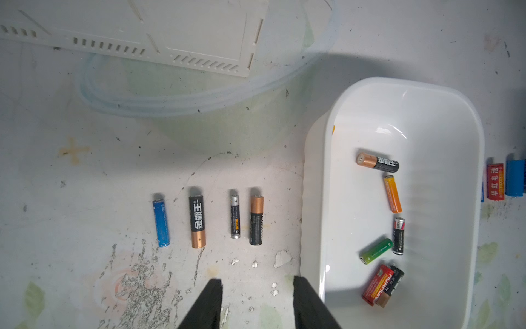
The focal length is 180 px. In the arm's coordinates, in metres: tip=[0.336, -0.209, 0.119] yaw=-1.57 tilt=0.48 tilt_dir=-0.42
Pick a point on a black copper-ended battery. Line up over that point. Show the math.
Black copper-ended battery: at (256, 200)
Spot straight below the gripper: (238, 222)
Offset right in the image ≈ 0.018 m
Offset up in the image ≈ 0.022 m
Image right, in the arm's axes = (cos(yaw), sin(yaw)) = (cos(-1.57), sin(-1.57)) = (0.001, -1.000)
Image up, in the arm's axes = (-sin(yaw), cos(yaw)) = (1.000, 0.001)
Move = offset right · image right + offset up · image up = 0.018 · (0.001, -1.000) + 0.022 · (1.000, 0.001) = (0.022, -0.018) m
Target = tip + move = (0.336, -0.209) + (0.022, -0.018) = (0.358, -0.227) m
Distance to move = √(0.022² + (-0.018)²) = 0.028 m
Already lined up (within 0.02 m)? 0.028 ≥ 0.02, so no
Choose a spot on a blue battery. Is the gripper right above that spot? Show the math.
Blue battery: at (159, 211)
Spot straight below the gripper: (238, 222)
Offset right in the image ≈ -0.076 m
Offset up in the image ≈ 0.014 m
Image right, in the arm's axes = (cos(yaw), sin(yaw)) = (cos(-1.57), sin(-1.57)) = (0.001, -1.000)
Image up, in the arm's axes = (-sin(yaw), cos(yaw)) = (1.000, 0.001)
Move = offset right · image right + offset up · image up = -0.076 · (0.001, -1.000) + 0.014 · (1.000, 0.001) = (0.014, 0.076) m
Target = tip + move = (0.336, -0.209) + (0.014, 0.076) = (0.350, -0.133) m
Distance to move = √(0.014² + 0.076²) = 0.077 m
Lined up (within 0.02 m)? 0.077 ≥ 0.02, so no
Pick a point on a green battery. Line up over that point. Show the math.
Green battery: at (384, 246)
Spot straight below the gripper: (238, 222)
Offset right in the image ≈ 0.176 m
Offset up in the image ≈ -0.036 m
Image right, in the arm's axes = (cos(yaw), sin(yaw)) = (cos(-1.57), sin(-1.57)) = (0.001, -1.000)
Image up, in the arm's axes = (-sin(yaw), cos(yaw)) = (1.000, 0.001)
Move = offset right · image right + offset up · image up = 0.176 · (0.001, -1.000) + (-0.036) · (1.000, 0.001) = (-0.036, -0.176) m
Target = tip + move = (0.336, -0.209) + (-0.036, -0.176) = (0.300, -0.385) m
Distance to move = √((-0.036)² + (-0.176)²) = 0.180 m
Already lined up (within 0.02 m)? 0.180 ≥ 0.02, so no
